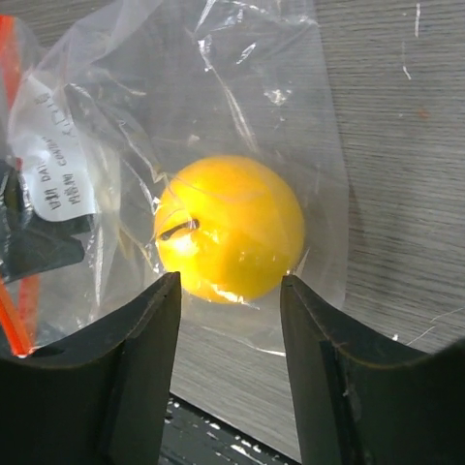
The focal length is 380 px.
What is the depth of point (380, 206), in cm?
21.0
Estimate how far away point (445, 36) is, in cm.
19.1
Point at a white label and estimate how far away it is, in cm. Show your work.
Pixel: (43, 138)
Edge pixels: (23, 82), (73, 217)
Apparent size = √((73 - 23)² + (217 - 82)²) = 144 px
Real size ≈ 8.0 cm
Depth = focal length · real size / apparent size = 380 · 8.0 / 144 = 21.1 cm
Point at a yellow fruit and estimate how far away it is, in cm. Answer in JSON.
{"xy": [231, 223], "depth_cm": 17.9}
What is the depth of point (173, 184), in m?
0.194
